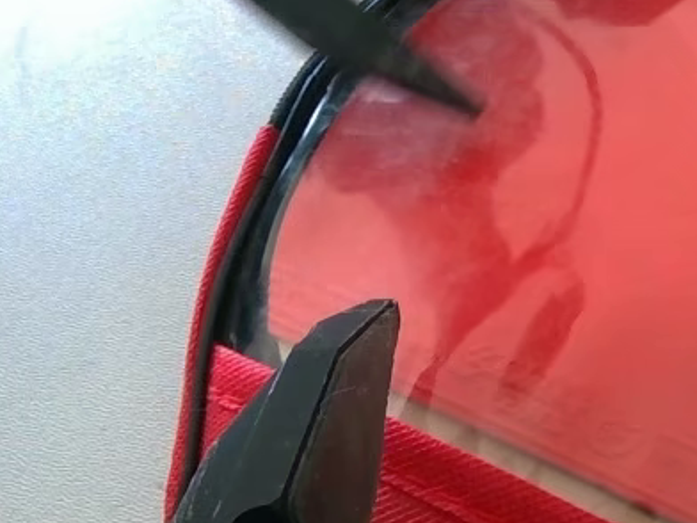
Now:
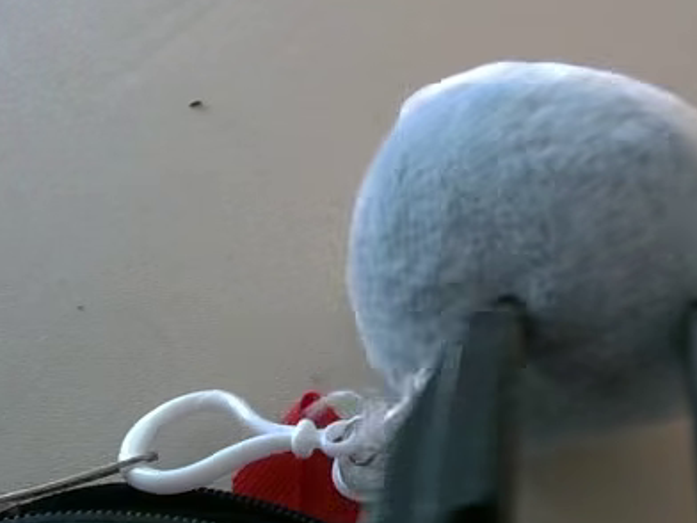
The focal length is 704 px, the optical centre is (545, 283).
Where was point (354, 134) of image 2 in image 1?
out of view
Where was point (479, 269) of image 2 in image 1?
out of view
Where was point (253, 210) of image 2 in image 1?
out of view
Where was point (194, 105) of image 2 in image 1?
out of view
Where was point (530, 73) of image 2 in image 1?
out of view
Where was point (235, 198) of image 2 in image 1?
out of view
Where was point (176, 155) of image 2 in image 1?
out of view
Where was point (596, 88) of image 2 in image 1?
out of view
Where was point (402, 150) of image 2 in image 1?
out of view
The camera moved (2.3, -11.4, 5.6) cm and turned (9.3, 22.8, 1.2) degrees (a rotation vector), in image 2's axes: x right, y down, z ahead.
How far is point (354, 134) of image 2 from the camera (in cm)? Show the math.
In image 1: out of view, so can't triangulate
Depth by eye ~ 20.7 cm
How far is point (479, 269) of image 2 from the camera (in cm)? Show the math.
In image 1: out of view, so can't triangulate
Depth by eye ~ 10.9 cm
